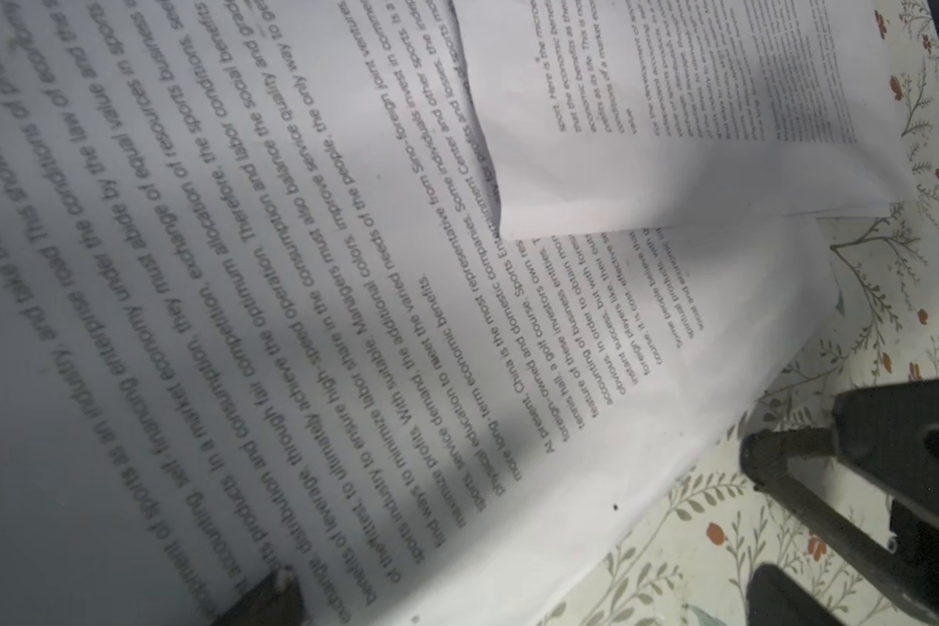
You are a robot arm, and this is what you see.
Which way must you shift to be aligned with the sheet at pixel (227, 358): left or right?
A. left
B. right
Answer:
A
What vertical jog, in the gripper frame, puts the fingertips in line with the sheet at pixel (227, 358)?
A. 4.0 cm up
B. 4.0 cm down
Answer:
A
